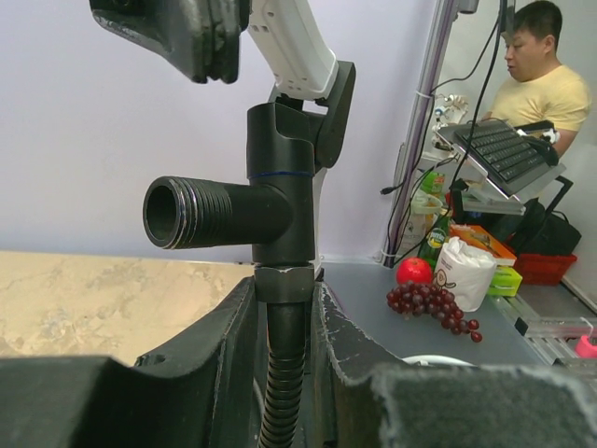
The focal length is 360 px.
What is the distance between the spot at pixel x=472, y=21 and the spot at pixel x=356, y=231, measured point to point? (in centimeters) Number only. 146.6
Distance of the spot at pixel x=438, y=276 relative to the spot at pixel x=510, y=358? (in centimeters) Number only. 20.7
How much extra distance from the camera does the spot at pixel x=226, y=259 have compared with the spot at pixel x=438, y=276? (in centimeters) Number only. 12.3
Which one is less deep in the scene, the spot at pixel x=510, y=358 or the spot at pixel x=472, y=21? spot at pixel x=510, y=358
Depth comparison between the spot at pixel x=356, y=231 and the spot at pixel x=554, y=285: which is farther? spot at pixel x=554, y=285
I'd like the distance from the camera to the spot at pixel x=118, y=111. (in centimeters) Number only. 75.3
